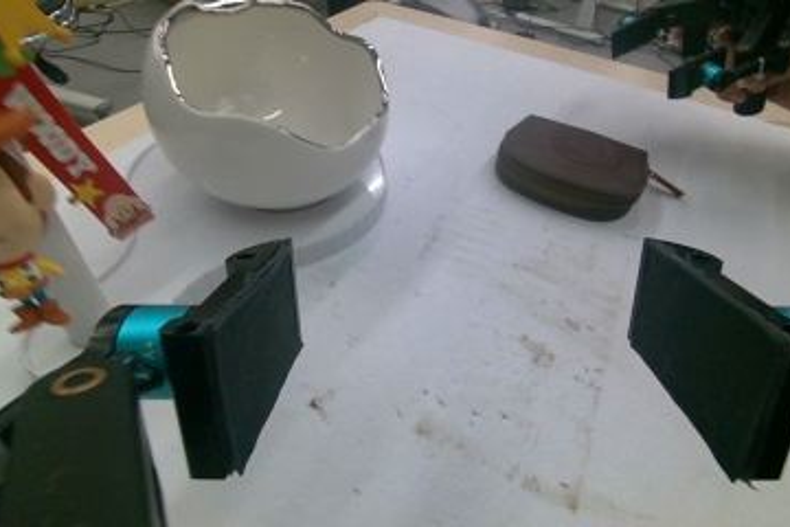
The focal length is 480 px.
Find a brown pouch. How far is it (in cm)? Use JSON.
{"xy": [573, 170], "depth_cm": 34.2}
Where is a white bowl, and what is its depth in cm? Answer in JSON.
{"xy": [266, 93], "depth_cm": 31.6}
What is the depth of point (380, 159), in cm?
35.6
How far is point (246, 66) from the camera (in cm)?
30.2
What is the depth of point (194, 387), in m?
0.068
